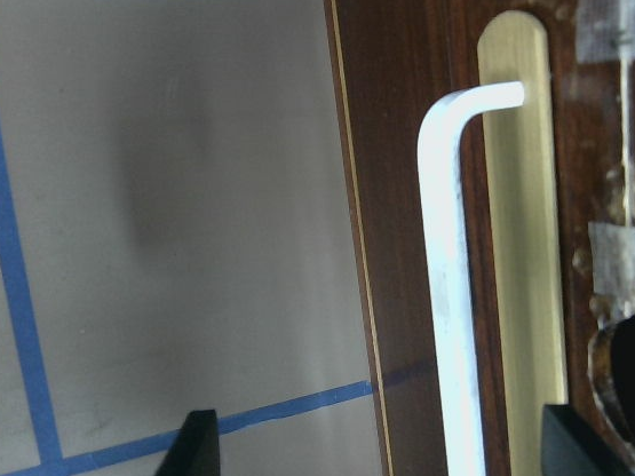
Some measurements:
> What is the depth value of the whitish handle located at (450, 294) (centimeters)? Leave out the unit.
15.9
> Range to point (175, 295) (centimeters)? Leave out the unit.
28.8
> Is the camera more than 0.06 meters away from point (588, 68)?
Yes.
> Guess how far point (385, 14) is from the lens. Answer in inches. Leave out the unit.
9.3
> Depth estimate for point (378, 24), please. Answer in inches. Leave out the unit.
9.6
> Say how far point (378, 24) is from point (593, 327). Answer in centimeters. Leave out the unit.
16.3
